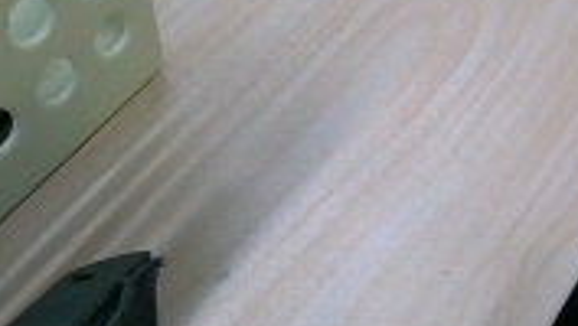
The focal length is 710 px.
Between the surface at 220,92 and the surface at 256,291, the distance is 5.1 cm.
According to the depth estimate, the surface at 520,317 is 13.2 cm from the camera.
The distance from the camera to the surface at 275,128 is 16.2 cm.
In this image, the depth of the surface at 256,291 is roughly 13.8 cm.
